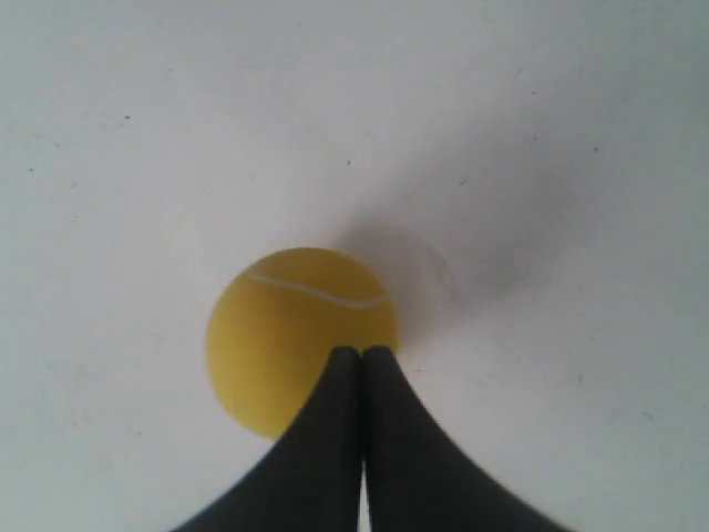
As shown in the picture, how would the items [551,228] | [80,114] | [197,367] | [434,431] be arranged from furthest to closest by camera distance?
[80,114], [197,367], [551,228], [434,431]

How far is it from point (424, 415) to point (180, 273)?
152mm

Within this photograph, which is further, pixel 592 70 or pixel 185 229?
pixel 185 229

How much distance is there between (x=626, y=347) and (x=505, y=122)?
0.084 metres

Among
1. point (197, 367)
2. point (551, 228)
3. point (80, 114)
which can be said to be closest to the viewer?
point (551, 228)

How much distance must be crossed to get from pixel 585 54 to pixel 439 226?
76 millimetres

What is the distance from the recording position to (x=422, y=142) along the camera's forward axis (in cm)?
19.7

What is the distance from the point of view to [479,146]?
19.2cm

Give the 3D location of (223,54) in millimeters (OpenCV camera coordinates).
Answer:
(-52, -75, 220)

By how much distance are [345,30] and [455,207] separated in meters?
0.080

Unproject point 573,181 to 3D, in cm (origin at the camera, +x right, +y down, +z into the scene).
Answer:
(7.4, -2.0, 18.4)

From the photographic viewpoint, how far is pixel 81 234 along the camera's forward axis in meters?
0.229

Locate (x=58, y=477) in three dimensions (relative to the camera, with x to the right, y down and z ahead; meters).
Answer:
(-0.119, 0.095, 0.221)

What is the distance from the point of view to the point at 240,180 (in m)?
0.213

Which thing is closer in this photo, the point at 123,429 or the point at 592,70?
the point at 592,70

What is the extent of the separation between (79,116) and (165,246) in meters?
0.070

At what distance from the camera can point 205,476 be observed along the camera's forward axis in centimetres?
20.6

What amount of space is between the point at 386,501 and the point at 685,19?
18.6cm

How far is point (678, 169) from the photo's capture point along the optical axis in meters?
0.176

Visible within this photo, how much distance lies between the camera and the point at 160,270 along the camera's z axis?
218mm

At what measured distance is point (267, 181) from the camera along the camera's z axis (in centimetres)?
21.0

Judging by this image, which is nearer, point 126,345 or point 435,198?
point 435,198

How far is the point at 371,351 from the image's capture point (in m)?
0.114
